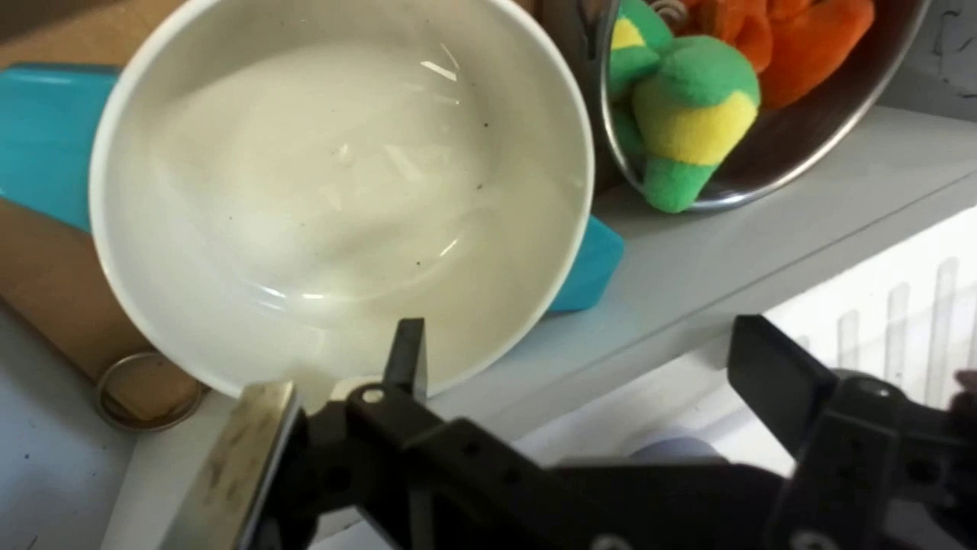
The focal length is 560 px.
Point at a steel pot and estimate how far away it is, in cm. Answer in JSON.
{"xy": [801, 164], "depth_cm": 20.4}
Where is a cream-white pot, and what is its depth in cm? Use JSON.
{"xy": [343, 176], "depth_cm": 19.3}
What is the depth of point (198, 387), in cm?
21.7
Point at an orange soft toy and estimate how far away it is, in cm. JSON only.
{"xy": [809, 57], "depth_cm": 18.8}
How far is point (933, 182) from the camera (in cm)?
18.2
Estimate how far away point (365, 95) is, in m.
0.18
